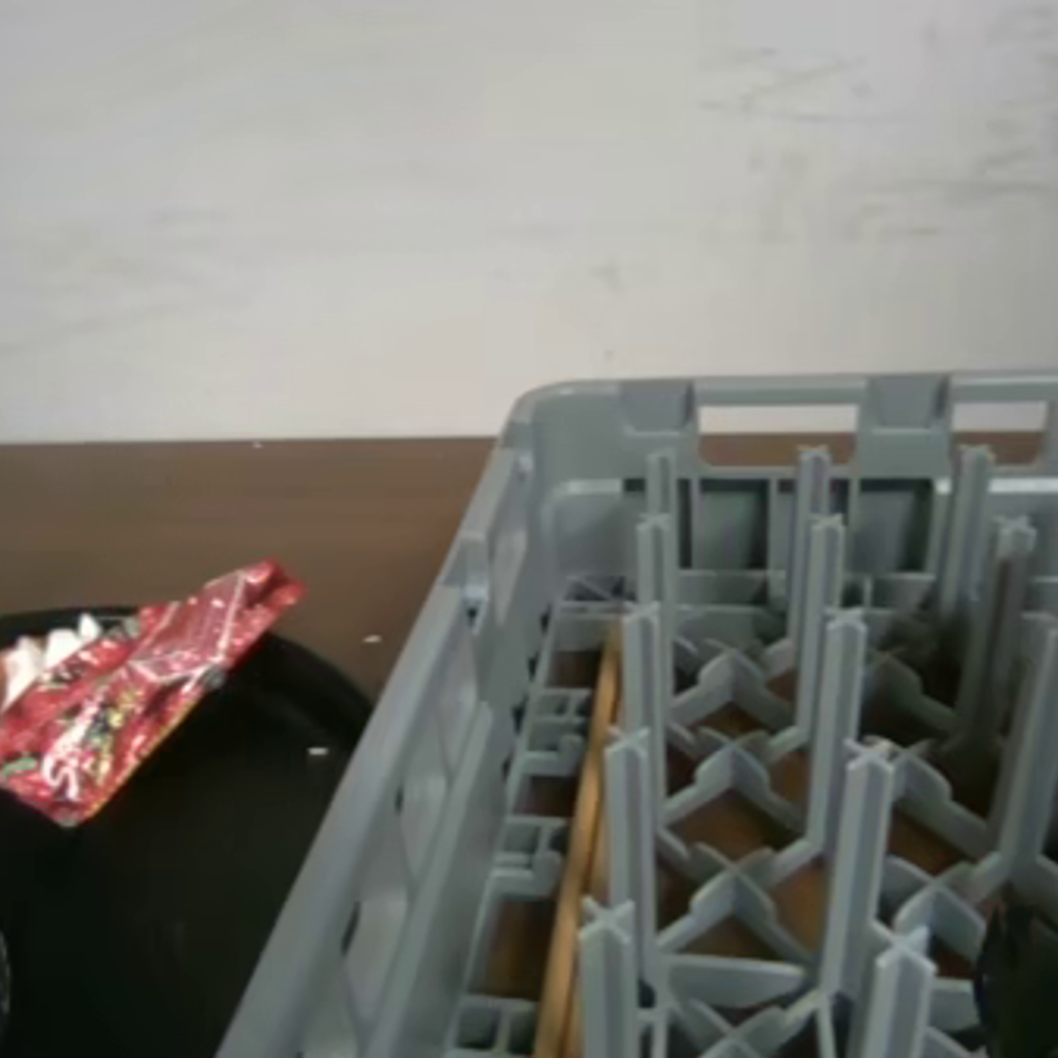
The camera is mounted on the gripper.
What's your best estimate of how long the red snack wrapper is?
0.120m
